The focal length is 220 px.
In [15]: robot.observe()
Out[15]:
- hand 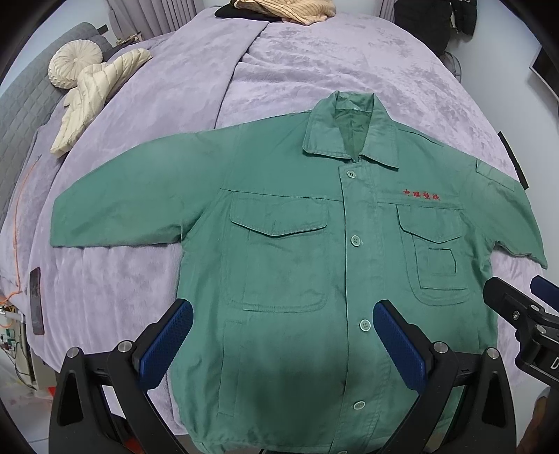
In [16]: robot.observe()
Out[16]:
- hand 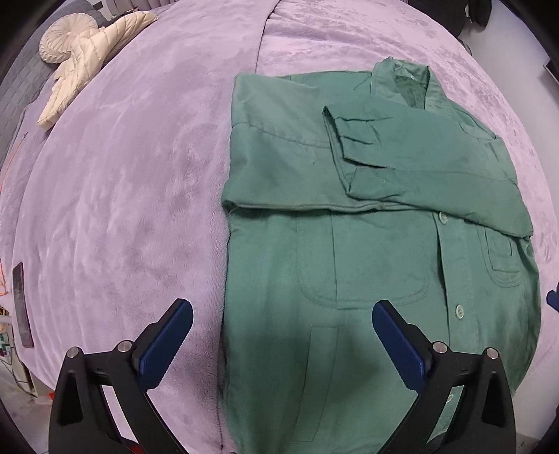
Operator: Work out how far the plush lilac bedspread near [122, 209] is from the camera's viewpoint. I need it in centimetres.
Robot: Approx. 18.6 centimeters.
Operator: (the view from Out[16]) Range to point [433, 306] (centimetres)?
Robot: Approx. 17.1 centimeters.
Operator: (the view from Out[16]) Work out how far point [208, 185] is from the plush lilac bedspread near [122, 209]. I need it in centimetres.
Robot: Approx. 10.6 centimeters.
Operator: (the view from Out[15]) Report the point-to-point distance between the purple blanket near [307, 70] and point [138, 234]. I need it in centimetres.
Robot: Approx. 50.5 centimeters.
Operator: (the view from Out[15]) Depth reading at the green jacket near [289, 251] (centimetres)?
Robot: Approx. 26.7 centimeters.
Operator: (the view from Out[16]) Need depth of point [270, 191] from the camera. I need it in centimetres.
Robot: Approx. 20.3 centimeters.
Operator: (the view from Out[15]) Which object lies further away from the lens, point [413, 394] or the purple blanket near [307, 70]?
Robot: The purple blanket near [307, 70].
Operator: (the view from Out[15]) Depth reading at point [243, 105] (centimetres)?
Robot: Approx. 36.7 centimeters.
